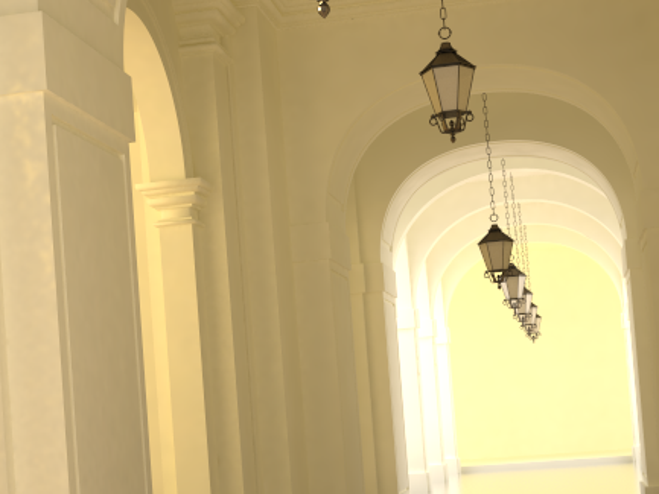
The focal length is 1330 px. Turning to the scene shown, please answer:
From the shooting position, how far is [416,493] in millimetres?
28338

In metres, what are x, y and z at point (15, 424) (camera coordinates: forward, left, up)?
(7.02, 1.67, -0.95)

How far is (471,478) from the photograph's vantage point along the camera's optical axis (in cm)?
3300

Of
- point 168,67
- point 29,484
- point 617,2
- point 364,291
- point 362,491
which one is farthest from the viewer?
point 364,291

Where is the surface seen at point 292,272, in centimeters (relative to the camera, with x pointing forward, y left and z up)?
(1551, 43, -31)

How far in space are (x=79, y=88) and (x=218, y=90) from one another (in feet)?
21.8

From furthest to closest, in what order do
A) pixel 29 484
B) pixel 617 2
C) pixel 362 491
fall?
pixel 362 491 > pixel 617 2 > pixel 29 484

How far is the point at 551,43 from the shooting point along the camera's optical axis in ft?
50.3

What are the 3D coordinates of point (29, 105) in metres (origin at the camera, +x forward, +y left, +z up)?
(7.20, 1.60, 0.75)

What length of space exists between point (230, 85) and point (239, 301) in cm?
238

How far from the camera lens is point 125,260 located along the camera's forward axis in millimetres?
8248

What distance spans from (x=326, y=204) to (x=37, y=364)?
882 cm

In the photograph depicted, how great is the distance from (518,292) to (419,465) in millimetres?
6989

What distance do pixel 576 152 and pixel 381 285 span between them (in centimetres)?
343

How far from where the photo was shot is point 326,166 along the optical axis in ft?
51.3

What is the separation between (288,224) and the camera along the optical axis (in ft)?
51.0

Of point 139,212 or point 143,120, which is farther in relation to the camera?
point 139,212

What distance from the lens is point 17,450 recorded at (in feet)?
23.0

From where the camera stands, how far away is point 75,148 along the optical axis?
759cm

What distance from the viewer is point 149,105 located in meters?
13.5

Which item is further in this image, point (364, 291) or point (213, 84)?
point (364, 291)

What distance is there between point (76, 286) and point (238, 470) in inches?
260
